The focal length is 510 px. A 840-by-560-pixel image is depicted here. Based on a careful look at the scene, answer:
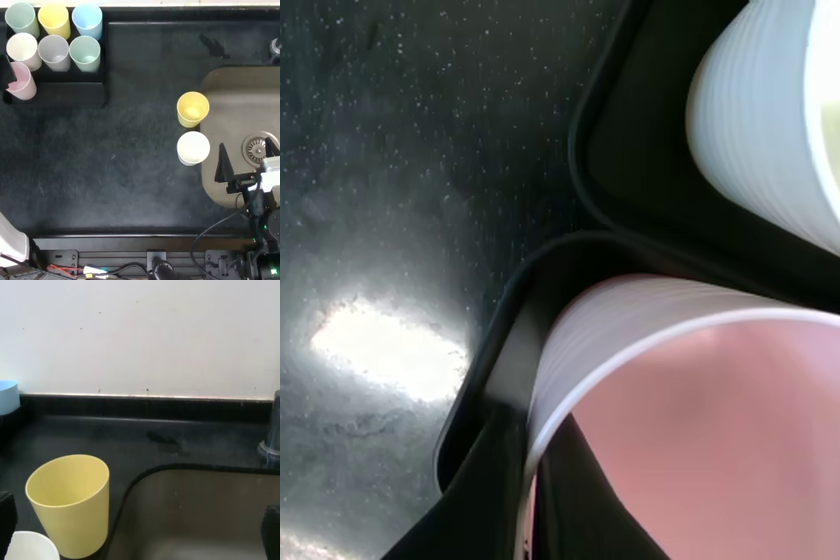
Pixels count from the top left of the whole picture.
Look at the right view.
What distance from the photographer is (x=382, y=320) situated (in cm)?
15.5

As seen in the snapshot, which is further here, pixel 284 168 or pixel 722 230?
pixel 722 230

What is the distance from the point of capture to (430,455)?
0.166 meters

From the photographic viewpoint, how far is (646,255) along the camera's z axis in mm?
158

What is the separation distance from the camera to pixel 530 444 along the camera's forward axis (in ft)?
0.262

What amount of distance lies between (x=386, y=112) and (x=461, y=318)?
0.216 feet

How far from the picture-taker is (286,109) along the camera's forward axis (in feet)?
0.459

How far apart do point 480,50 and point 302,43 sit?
5.1 cm

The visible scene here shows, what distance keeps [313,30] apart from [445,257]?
7.6 centimetres

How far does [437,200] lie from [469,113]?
2.7 cm

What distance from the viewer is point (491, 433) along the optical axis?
0.089m

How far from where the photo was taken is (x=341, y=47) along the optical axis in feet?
0.455

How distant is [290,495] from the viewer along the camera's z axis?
6.39 inches

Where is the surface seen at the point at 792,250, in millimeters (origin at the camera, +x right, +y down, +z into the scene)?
(72, -10, 167)

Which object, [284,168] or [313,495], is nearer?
[284,168]

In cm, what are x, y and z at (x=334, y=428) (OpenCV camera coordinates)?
(-7.5, 4.9, 16.0)
